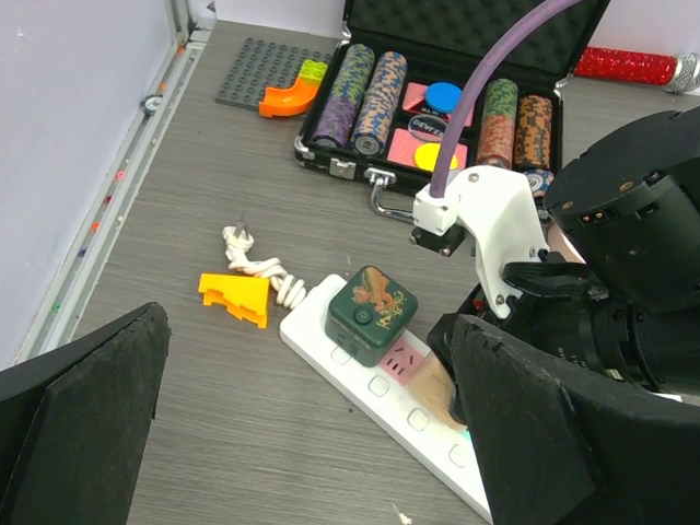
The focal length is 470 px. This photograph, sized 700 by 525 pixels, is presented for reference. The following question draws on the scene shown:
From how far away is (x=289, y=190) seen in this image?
53.7 cm

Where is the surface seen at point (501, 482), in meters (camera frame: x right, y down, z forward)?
(0.035, 0.051, 0.112)

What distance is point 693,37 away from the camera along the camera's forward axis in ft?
2.176

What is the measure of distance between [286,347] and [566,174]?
0.307 metres

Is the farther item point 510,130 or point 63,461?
point 510,130

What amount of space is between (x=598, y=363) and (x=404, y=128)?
0.412 meters

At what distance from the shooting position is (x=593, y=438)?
0.252 feet

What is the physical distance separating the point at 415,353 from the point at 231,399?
168 millimetres

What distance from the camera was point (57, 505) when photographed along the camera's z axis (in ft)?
0.264

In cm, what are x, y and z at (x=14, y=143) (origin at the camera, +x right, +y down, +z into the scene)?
(-30.2, -10.7, 40.4)

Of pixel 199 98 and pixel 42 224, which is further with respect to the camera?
pixel 199 98

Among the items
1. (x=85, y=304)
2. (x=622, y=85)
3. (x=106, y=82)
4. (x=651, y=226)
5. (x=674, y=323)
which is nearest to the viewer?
(x=651, y=226)

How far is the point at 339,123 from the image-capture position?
21.18 inches

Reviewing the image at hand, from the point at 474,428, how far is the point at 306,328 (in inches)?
12.06

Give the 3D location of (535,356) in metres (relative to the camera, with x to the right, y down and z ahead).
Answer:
(0.041, 0.021, 0.108)

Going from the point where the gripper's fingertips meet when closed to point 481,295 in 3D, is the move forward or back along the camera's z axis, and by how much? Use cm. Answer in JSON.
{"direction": "forward", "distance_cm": 12.0}

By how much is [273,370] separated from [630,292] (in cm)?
31.2

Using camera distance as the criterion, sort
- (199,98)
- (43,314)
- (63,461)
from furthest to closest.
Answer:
(199,98), (43,314), (63,461)

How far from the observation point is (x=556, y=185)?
205 mm

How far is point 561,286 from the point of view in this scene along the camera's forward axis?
0.247 meters

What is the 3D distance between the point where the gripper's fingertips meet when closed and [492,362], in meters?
0.057

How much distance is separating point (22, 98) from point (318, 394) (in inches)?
14.78

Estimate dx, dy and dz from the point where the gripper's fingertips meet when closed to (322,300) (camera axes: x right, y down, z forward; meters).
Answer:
(-0.014, 0.017, 0.293)

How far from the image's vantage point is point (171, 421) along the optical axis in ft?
1.308

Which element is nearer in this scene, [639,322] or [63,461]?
[63,461]

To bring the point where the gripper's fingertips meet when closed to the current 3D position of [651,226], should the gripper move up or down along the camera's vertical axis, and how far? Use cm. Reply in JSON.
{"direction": "up", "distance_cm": 3.1}

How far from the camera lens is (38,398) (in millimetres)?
75
